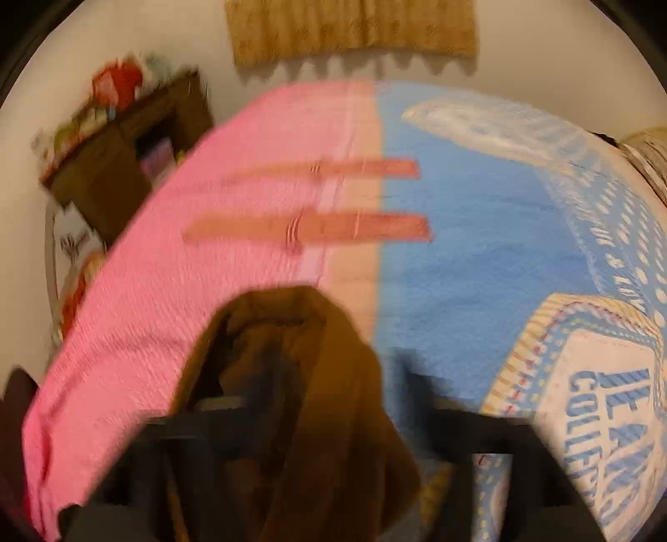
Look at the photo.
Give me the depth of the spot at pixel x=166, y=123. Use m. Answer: 1.024 meters.
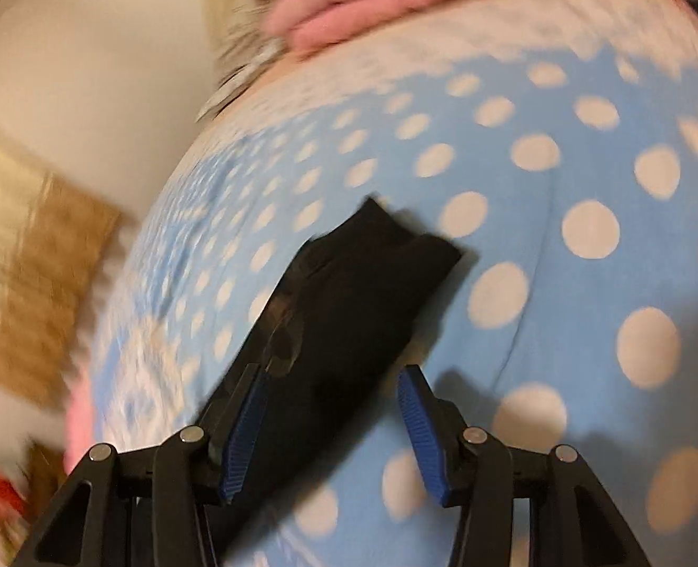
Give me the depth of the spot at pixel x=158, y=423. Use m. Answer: 0.320 meters.
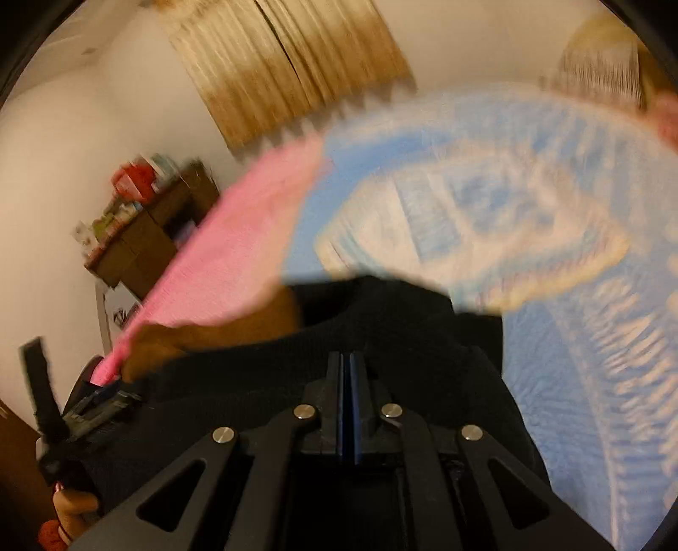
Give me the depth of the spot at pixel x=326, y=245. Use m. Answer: 0.270 meters.
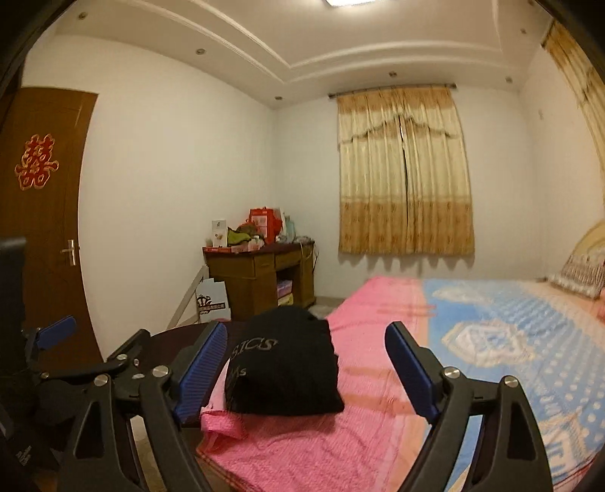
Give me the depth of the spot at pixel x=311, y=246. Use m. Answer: 2.494 meters.
